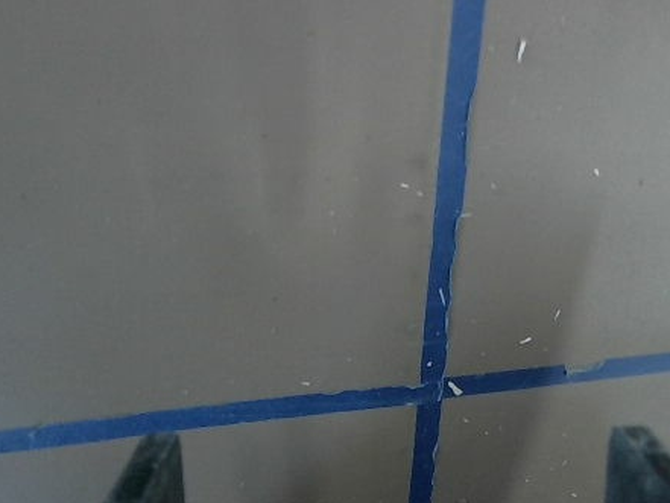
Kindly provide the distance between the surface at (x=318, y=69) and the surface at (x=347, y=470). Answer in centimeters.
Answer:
About 15 centimeters.
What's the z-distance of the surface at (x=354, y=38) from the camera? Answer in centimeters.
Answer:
About 20 centimeters.
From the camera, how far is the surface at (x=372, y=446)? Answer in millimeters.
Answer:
About 272 millimeters.
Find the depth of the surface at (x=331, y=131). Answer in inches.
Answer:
About 8 inches.
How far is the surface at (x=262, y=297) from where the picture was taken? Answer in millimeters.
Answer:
About 235 millimeters.
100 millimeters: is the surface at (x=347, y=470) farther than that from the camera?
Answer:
Yep.
